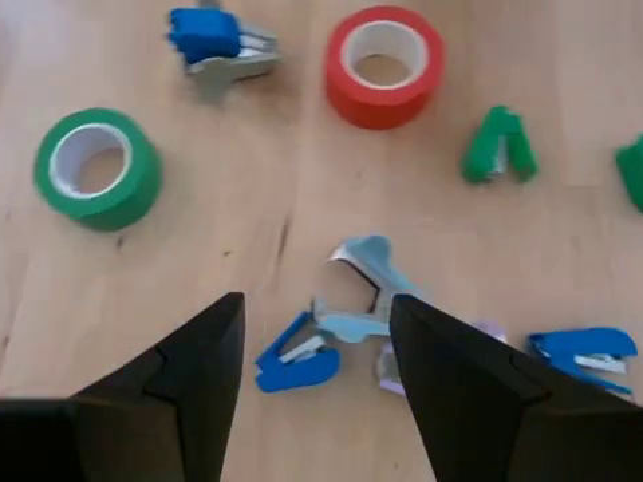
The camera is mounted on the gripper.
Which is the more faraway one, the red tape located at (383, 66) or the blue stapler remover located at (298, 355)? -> The red tape.
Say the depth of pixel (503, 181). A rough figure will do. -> 24 cm.
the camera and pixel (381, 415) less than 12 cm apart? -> No.
